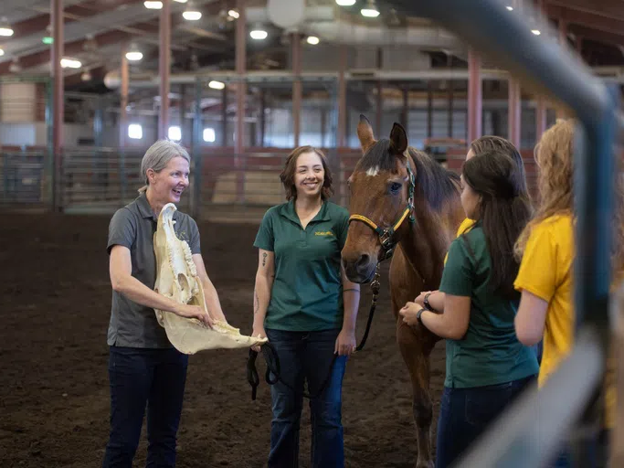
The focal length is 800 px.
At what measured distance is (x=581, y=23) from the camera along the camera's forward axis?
17.0 m

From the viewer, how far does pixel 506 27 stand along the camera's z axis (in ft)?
1.91

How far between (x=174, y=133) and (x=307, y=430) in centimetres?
2799

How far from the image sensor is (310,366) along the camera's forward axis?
10.2ft

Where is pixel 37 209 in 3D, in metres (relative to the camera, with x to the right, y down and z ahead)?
(-5.35, -0.47, 15.57)

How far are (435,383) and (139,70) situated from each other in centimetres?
2561

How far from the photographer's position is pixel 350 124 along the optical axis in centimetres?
2580

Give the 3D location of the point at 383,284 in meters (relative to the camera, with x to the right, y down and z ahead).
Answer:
(0.79, 0.56, 8.97)

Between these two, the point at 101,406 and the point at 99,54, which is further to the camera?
the point at 99,54

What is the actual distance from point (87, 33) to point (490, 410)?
23385 millimetres

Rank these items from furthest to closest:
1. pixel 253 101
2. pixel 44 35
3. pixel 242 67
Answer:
pixel 253 101 → pixel 44 35 → pixel 242 67

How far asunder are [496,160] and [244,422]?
242cm

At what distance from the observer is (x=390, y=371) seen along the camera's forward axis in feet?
17.1

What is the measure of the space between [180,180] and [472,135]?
506 inches

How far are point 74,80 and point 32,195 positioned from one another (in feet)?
40.7

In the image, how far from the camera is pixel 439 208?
3276 mm

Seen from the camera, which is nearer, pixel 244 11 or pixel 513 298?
pixel 513 298

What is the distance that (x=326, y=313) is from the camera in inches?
122

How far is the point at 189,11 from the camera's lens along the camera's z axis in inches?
828

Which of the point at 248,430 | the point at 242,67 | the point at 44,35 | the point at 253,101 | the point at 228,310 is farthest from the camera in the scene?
the point at 253,101

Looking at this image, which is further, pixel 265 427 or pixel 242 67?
pixel 242 67

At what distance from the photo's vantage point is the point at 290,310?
3073 millimetres

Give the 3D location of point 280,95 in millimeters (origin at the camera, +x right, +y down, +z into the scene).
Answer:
(-1098, -4890, 28424)
